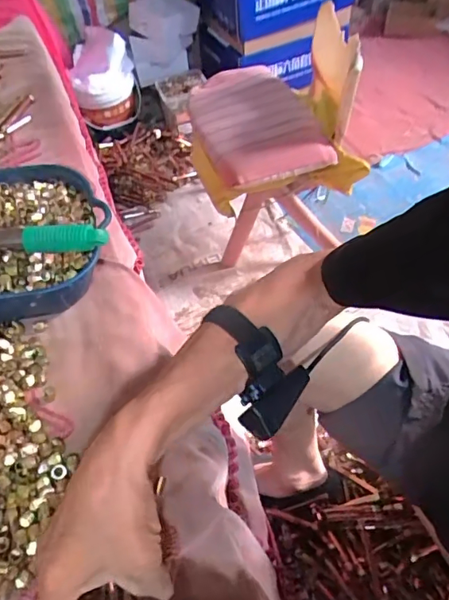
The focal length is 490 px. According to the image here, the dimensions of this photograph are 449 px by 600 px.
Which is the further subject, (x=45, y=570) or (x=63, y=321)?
(x=63, y=321)

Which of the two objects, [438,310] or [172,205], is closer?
[438,310]

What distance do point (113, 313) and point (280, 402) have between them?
25.1 cm

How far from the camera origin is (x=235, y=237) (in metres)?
1.127

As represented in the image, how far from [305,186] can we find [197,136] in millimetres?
262

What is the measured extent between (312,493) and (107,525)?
566 mm

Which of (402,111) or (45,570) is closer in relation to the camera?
(45,570)

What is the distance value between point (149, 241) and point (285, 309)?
3.135ft

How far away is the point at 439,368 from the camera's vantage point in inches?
19.90

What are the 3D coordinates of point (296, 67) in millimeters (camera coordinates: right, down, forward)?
(239, -767, 1608)

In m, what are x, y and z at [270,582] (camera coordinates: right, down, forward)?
(0.045, 0.274, 0.474)

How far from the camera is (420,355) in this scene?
512 mm

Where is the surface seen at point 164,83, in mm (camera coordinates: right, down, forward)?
(-195, -700, 1576)

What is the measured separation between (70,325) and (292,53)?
4.430 feet

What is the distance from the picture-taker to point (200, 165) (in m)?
1.010

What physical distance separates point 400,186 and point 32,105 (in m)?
0.991

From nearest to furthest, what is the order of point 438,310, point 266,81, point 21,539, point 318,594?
point 438,310 → point 21,539 → point 318,594 → point 266,81

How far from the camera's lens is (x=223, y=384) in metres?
0.379

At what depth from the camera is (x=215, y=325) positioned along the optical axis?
387mm

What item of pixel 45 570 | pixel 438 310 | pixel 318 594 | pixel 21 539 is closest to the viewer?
pixel 45 570

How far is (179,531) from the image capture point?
0.428 metres

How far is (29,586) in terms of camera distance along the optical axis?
410 mm

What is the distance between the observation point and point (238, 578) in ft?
1.363
